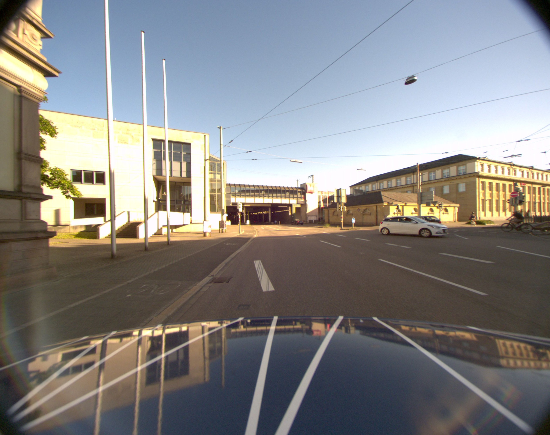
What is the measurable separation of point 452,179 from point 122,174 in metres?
60.7

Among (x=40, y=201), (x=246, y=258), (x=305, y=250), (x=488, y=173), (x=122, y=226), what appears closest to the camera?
(x=40, y=201)

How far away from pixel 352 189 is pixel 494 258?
70.6m

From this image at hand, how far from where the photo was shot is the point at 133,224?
16133mm

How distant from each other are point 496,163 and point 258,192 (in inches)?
2157

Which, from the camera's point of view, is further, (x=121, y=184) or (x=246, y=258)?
(x=121, y=184)

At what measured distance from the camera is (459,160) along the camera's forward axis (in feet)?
141

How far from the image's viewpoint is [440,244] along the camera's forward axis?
10.1m

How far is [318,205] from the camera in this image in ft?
210

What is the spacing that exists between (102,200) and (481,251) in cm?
2975

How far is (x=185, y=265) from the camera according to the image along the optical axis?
22.1 ft

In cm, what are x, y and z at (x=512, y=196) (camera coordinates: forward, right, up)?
(2052, 2514, 248)

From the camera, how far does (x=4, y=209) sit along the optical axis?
390 cm

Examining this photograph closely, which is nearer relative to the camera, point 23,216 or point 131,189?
point 23,216

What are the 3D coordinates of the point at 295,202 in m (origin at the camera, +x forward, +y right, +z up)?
(52.60, 5.25, 4.56)

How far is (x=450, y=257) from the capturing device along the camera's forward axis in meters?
7.23

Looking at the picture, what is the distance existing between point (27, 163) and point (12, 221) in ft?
4.24

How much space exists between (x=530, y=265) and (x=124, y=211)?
88.2 feet

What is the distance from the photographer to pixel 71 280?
5.13 meters

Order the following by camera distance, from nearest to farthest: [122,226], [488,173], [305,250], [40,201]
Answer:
[40,201]
[305,250]
[122,226]
[488,173]

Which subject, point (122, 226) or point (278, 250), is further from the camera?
point (122, 226)

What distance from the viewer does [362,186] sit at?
2691 inches

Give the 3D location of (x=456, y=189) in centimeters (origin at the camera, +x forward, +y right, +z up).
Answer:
(4321, 4048, 669)
